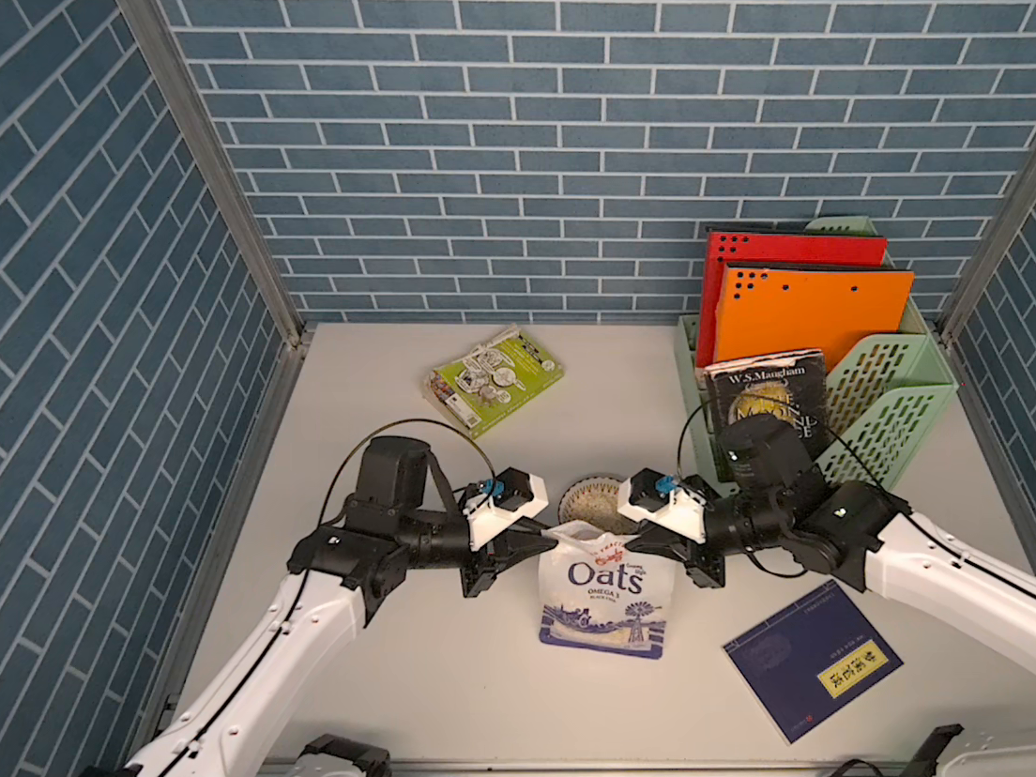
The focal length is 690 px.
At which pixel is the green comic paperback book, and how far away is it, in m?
(476, 388), 1.106 m
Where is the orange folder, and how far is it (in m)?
(760, 311), 0.904 m
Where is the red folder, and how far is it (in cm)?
(724, 250), 93.6 cm
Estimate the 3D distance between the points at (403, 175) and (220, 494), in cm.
55.8
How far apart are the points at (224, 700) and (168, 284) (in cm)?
66.1
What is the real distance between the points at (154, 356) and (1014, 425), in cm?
125.3
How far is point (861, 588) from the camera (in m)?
0.577
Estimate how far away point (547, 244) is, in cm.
112.7
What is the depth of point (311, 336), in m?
1.233
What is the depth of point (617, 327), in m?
1.254
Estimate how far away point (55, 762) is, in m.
0.718
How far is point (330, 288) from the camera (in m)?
1.210
